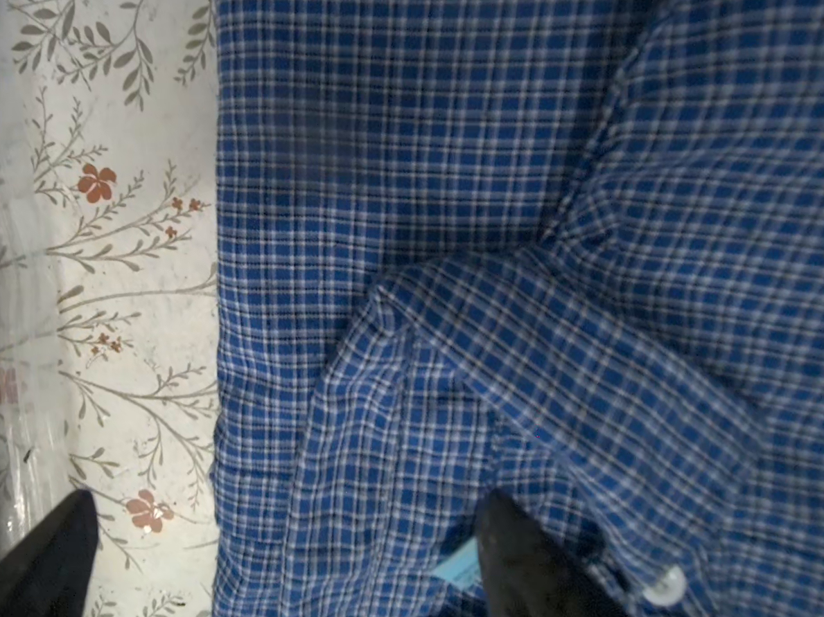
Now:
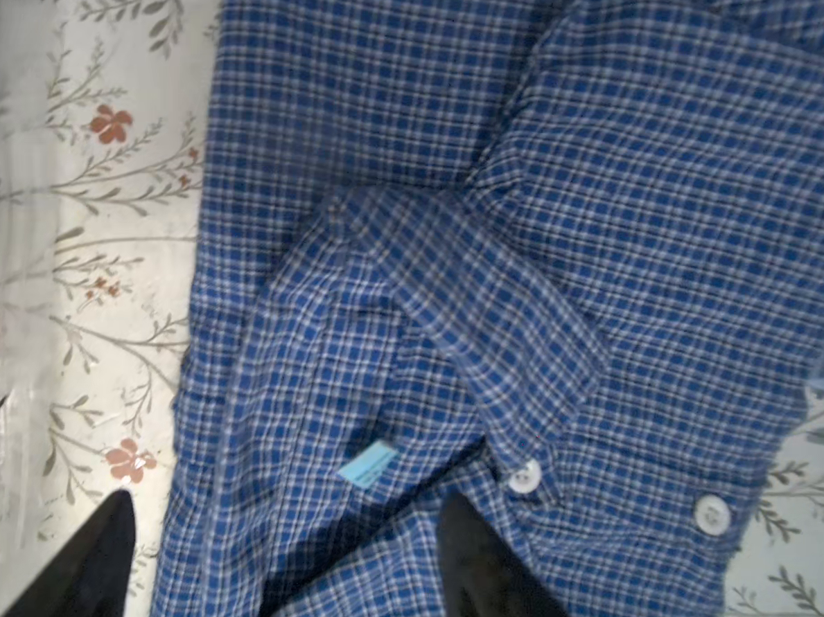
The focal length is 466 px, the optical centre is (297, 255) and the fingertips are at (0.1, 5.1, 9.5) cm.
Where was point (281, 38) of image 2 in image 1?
[283, 83]
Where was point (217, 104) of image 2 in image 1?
[223, 161]
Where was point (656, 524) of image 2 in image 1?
out of view
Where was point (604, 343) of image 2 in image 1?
[757, 416]
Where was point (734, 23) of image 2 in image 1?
out of view
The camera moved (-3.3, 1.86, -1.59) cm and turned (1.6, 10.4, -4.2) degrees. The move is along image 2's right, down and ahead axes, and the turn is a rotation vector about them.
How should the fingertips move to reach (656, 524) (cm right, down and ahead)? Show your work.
Same point in image 1: out of view, so can't triangulate
Depth by eye ≈ 16.9 cm
Right of the camera ≈ 13.1 cm
Down from the camera ≈ 9.1 cm
Offset = (right, down, depth) − fingertips = (13.1, 9.1, 16.9) − (0.1, 5.1, 9.5) = (13.0, 4.0, 7.4) cm
Between the fingers? no
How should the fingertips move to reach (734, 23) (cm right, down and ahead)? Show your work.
Same point in image 1: out of view, so can't triangulate
Depth by eye ≈ 14.2 cm
Right of the camera ≈ 13.4 cm
Down from the camera ≈ -6.6 cm
Offset = (right, down, depth) − fingertips = (13.4, -6.6, 14.2) − (0.1, 5.1, 9.5) = (13.3, -11.7, 4.7) cm
Between the fingers? no
